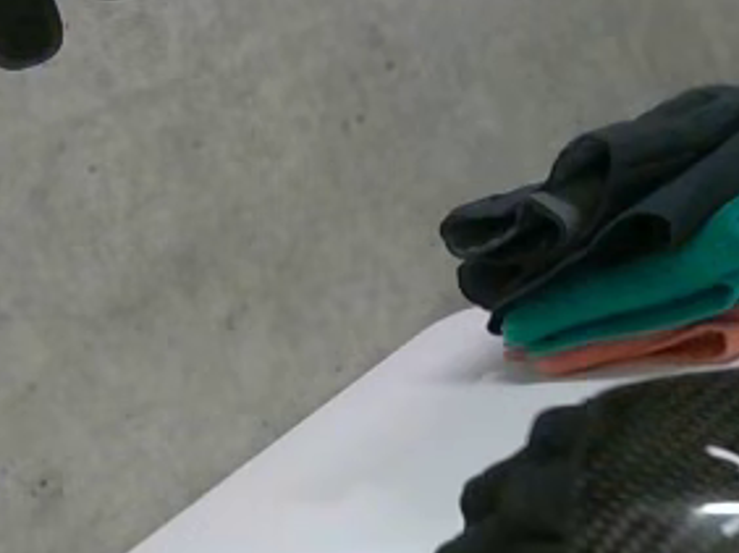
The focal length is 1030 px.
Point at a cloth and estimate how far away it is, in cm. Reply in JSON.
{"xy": [638, 184], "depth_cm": 59.2}
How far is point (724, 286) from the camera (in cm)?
59.6
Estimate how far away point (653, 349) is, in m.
0.663
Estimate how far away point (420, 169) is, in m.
1.035
